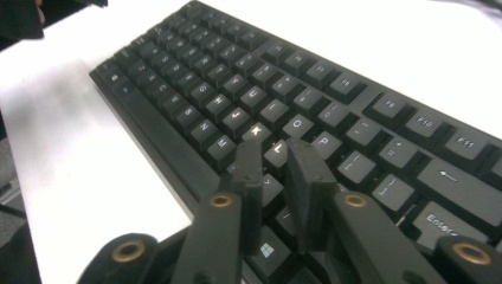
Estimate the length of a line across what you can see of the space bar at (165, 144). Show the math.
True size ≈ 1.7 cm
Edges: (157, 151), (178, 134)
Apparent size = √((178 − 157)² + (151 − 134)²) = 27 px
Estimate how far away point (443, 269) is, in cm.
5.2
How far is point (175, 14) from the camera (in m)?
0.249
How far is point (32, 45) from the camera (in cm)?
32.1
